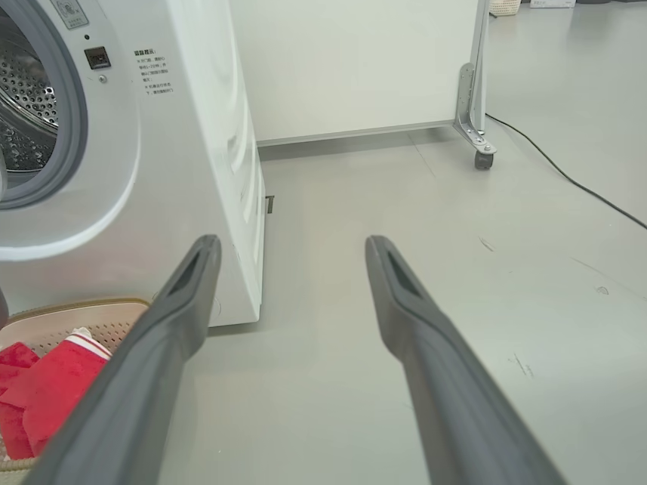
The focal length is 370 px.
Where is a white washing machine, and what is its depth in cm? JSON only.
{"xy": [65, 34], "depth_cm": 36.5}
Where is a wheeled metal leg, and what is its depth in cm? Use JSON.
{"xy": [464, 127], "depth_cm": 101.2}
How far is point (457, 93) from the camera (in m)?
0.972
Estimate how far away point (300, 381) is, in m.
0.556
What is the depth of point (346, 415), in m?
0.506
